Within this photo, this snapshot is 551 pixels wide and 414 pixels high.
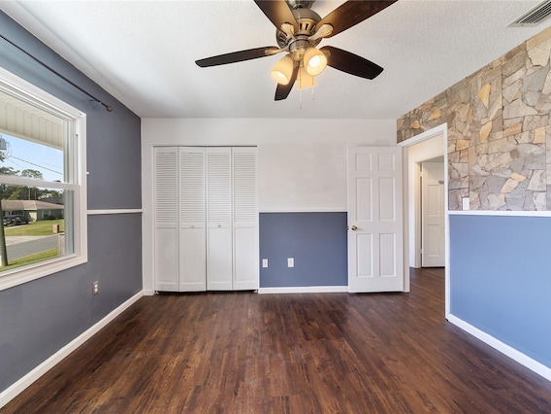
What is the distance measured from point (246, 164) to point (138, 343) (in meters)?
2.37

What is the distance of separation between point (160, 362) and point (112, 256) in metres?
1.34

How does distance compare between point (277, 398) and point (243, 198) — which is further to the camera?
point (243, 198)

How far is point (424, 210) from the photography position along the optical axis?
4803 mm

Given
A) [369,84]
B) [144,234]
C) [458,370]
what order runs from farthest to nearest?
1. [144,234]
2. [369,84]
3. [458,370]

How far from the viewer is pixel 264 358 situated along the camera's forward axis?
1.93 meters

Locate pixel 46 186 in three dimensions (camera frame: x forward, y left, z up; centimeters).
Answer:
(181, 182, 17)

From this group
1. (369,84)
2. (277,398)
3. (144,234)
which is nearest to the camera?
(277,398)

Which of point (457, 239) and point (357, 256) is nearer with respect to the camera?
point (457, 239)

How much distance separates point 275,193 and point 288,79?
6.60 feet

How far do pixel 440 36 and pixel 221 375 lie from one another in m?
2.92

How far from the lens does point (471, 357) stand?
2.02 metres

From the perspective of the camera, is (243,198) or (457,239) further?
(243,198)

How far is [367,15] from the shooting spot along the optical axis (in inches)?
45.8

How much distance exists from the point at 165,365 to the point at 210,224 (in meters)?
1.80

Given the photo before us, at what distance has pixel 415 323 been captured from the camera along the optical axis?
2566mm

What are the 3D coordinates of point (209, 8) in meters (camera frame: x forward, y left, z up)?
(1.45, 0.41, 1.22)

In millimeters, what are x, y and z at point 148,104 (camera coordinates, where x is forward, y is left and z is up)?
(2807, 1530, 1231)

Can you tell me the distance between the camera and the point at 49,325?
175cm

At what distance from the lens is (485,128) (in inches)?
87.8

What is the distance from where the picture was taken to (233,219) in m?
3.35

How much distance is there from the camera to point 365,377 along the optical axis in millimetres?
1747

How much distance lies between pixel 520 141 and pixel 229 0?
2.36 m
